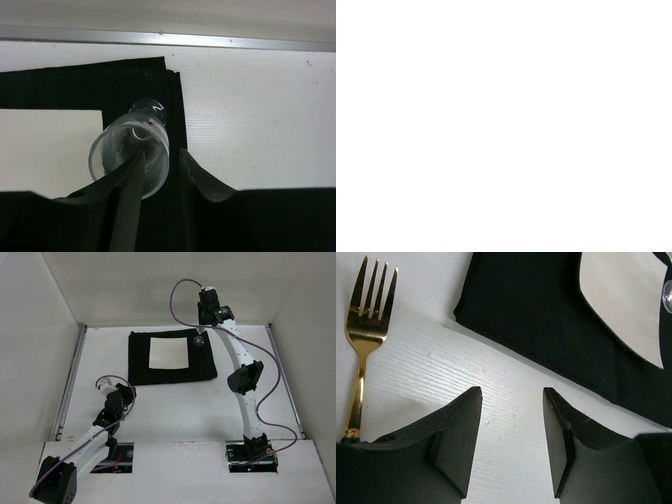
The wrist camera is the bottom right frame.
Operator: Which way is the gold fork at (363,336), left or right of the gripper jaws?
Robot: Left
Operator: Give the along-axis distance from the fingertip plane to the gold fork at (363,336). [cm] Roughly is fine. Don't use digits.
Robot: Three centimetres
